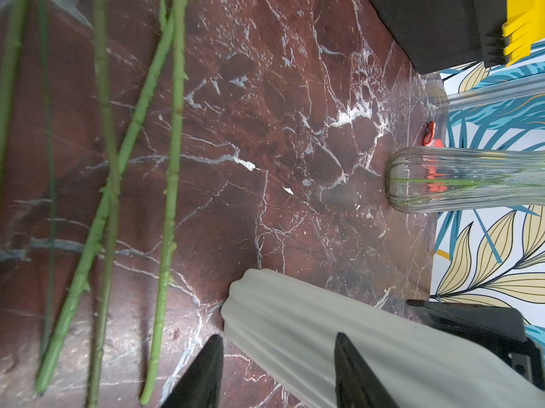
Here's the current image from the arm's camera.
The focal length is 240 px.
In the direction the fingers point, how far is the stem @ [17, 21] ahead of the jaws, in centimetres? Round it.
about 6 cm

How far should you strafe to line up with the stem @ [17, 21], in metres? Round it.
left by 0.11 m

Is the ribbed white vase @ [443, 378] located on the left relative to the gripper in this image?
no

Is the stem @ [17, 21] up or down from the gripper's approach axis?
up

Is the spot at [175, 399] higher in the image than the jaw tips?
no

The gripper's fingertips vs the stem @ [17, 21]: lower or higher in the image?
lower

